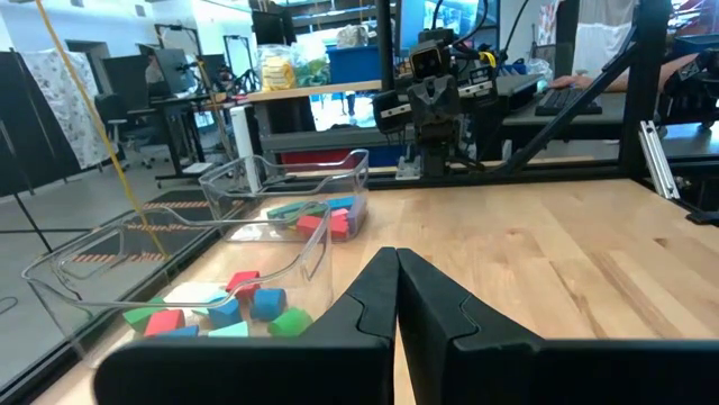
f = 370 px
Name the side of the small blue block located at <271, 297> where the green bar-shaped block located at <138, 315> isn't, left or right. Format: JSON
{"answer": "right"}
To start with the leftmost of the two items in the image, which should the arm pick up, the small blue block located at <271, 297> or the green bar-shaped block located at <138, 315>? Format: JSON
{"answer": "the green bar-shaped block"}
